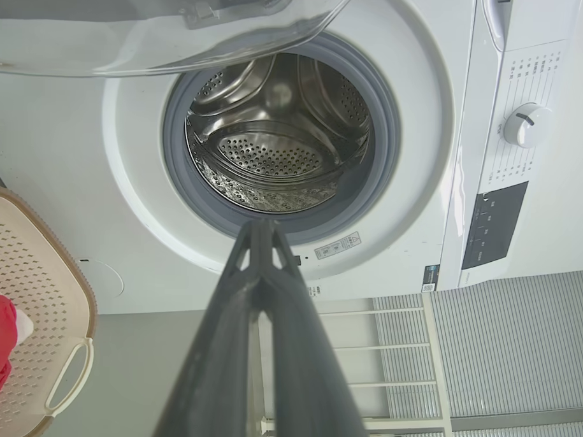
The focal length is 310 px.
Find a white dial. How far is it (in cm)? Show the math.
Pixel: (527, 129)
Edge pixels: (520, 146), (536, 103)
Size in pixels = sqrt((536 - 520)^2 + (146 - 103)^2) = 46 px
Physical size ≈ 5.9 cm
Depth = focal length * physical size / size in pixels = 310 * 5.9 / 46 = 39.8 cm
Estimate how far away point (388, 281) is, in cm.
55.4
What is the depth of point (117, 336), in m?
0.779
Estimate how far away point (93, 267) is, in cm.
60.3
